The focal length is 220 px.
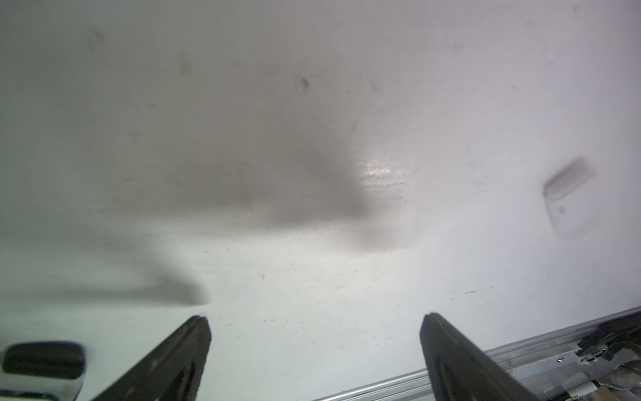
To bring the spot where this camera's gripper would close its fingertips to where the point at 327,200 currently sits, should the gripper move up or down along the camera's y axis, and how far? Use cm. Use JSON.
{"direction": "up", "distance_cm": 5.0}

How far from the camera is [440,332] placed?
0.271 ft

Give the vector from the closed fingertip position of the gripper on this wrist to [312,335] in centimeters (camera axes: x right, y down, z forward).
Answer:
(-0.4, 3.0, 4.5)

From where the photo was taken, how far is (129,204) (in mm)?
71

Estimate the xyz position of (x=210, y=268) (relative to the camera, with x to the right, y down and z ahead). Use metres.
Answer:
(-0.045, 0.027, 0.094)

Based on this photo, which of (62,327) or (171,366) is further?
(62,327)

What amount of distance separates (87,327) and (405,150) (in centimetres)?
14.9

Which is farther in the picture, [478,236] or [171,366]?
[478,236]

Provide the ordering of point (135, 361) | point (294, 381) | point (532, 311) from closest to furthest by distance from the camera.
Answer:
point (135, 361) < point (294, 381) < point (532, 311)

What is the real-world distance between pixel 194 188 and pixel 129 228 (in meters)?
0.027

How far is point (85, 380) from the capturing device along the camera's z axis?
0.115 metres

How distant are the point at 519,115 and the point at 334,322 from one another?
0.132 m

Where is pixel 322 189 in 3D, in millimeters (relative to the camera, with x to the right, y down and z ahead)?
(1, -3, 84)

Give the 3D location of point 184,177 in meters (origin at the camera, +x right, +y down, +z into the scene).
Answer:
(-0.042, -0.006, 0.071)

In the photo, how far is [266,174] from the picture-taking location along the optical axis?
0.076 metres

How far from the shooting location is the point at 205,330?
0.094 metres

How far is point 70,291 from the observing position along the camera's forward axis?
0.085 m

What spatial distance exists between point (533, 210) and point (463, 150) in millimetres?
71

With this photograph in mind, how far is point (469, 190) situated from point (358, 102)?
68 mm

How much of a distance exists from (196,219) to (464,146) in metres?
0.104

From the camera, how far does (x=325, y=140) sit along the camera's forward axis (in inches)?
2.91

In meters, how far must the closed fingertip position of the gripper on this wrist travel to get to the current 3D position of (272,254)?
0.034

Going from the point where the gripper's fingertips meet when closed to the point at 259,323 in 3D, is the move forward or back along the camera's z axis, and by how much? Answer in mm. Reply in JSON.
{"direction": "forward", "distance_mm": 27}

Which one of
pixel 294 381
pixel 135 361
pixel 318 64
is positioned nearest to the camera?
pixel 318 64

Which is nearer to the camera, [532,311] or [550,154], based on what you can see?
[550,154]

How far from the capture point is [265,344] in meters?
0.134

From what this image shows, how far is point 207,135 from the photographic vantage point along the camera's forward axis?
66mm
